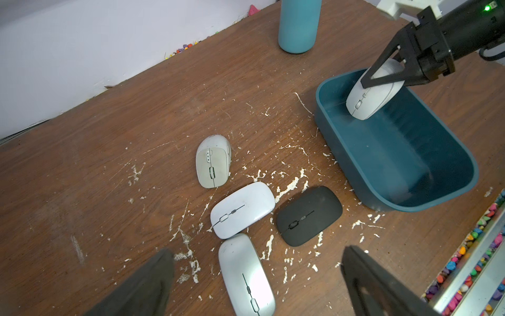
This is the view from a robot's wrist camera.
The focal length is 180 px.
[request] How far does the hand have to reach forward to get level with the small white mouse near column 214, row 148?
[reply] 22.9cm
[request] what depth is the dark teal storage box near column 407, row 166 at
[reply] 32.0cm
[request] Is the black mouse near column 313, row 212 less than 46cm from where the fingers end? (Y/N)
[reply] Y
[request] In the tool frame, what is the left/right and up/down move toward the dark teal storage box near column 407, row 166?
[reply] right by 27.8cm, down by 7.3cm
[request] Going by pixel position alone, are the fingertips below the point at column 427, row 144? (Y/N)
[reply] Y
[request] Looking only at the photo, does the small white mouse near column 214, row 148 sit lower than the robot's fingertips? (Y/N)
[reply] N
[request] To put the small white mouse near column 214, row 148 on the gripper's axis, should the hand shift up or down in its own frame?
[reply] down
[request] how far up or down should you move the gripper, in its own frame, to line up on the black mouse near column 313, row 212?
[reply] down by 11.1cm
